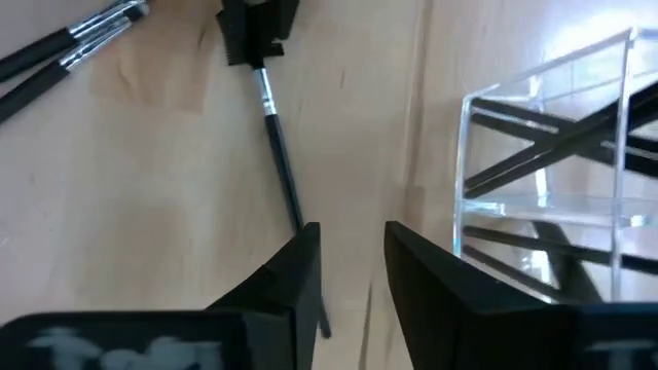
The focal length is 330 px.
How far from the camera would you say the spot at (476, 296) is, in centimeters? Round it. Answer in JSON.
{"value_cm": 6}
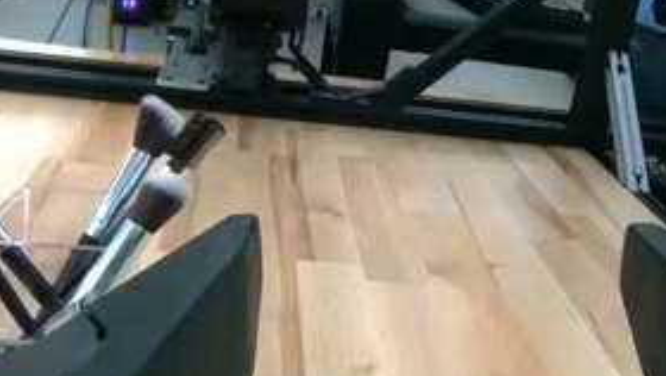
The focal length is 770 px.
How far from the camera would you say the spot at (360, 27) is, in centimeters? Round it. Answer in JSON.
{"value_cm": 102}
